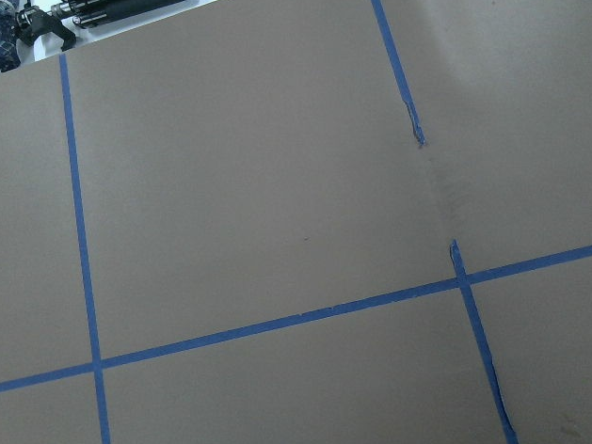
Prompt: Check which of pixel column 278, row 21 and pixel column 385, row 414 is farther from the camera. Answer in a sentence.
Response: Of pixel column 278, row 21 and pixel column 385, row 414, the more distant from the viewpoint is pixel column 278, row 21.

